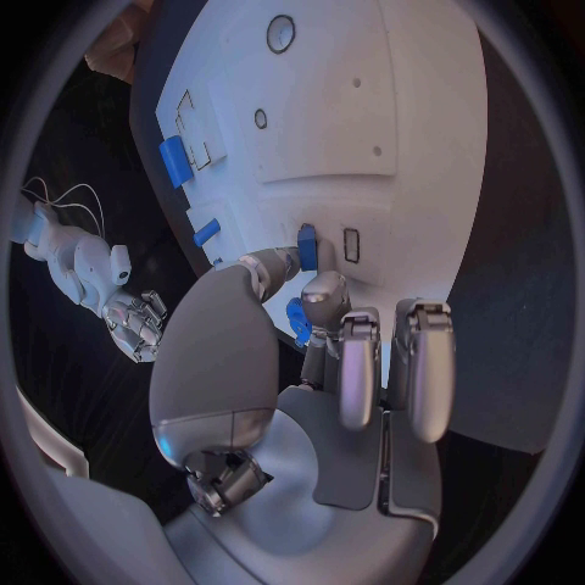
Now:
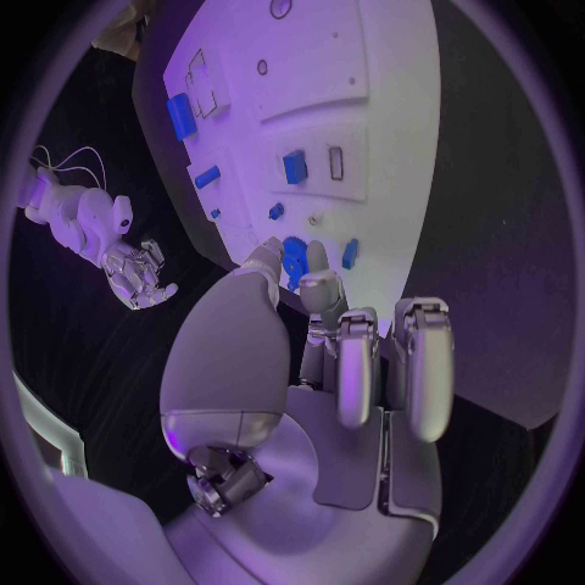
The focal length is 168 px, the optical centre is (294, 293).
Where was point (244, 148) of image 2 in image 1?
[245, 207]
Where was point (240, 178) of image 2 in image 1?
[242, 236]
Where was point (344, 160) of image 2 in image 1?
[361, 243]
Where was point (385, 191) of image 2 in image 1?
[405, 278]
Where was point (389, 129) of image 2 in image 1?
[417, 215]
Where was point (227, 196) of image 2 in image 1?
[229, 251]
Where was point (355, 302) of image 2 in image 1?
hidden
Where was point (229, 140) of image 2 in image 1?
[228, 196]
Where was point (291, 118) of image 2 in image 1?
[299, 186]
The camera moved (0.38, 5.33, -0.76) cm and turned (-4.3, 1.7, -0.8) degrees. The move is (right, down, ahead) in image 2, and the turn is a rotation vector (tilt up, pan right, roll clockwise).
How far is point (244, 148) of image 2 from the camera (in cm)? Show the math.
Same point in image 1: (245, 207)
Lens distortion: too large to triangulate
Depth by eye ≈ 16.9 cm
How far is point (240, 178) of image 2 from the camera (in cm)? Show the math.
Same point in image 1: (242, 236)
Lens distortion: too large to triangulate
Depth by eye ≈ 20.6 cm
